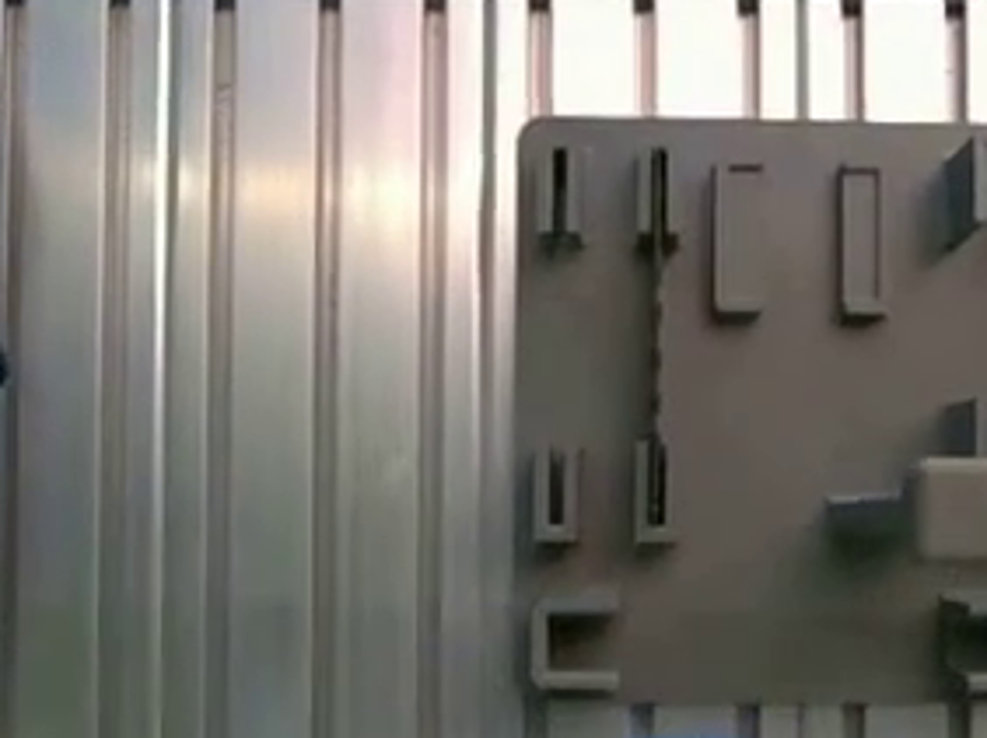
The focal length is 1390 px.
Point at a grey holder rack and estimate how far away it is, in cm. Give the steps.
Pixel: (796, 400)
Opposite edges: (798, 124), (798, 701)
Apparent size = 701 - 124 = 577 px
Physical size: about 21.4 cm
Depth = focal length * physical size / apparent size = 1390 * 21.4 / 577 = 51.6 cm
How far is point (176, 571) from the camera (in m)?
0.51
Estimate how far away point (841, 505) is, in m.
0.50
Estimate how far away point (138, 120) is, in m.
0.52
